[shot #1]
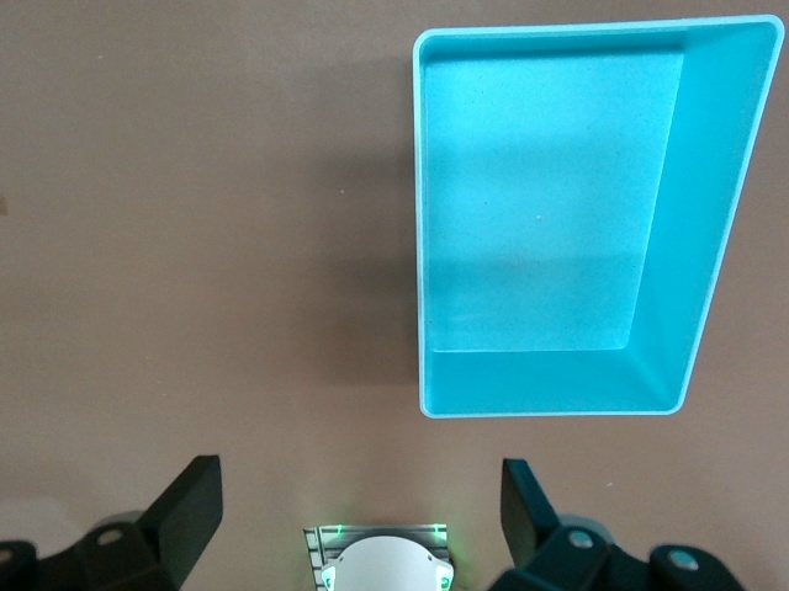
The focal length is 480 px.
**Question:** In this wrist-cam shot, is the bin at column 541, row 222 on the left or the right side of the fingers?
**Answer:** right

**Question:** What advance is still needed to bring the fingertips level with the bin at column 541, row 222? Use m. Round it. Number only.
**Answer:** 0.31

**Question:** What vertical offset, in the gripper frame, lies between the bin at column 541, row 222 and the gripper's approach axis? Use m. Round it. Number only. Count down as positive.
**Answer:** -0.10

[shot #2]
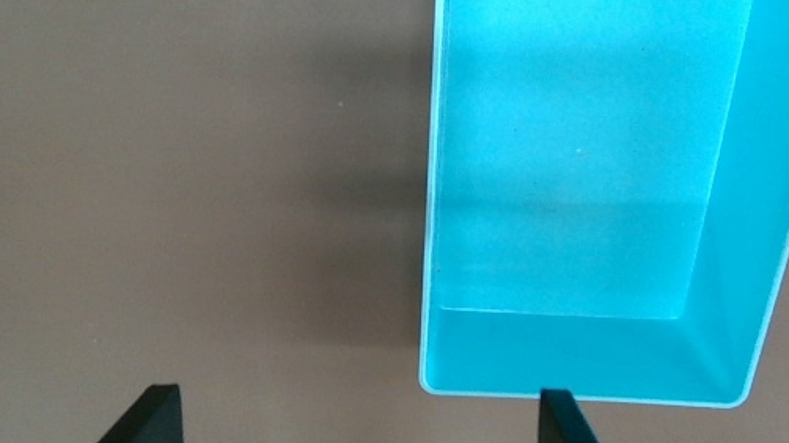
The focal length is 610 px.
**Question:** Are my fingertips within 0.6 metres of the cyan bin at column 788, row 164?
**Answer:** Yes

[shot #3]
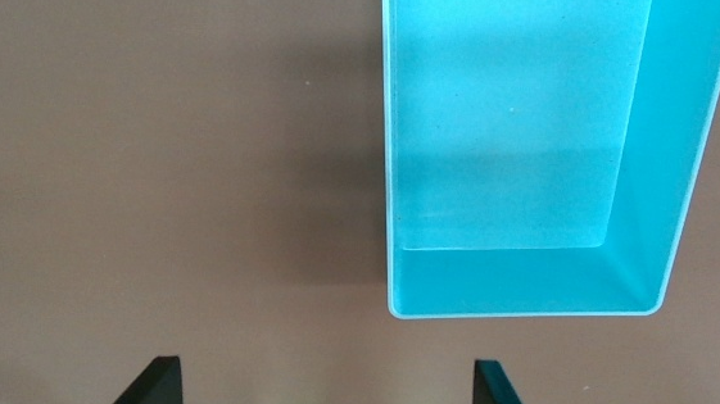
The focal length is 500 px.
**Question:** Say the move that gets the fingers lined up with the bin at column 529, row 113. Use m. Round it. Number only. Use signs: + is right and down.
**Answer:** (+0.17, -0.10)

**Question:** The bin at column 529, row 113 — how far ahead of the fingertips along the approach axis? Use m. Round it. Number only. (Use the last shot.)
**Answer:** 0.31

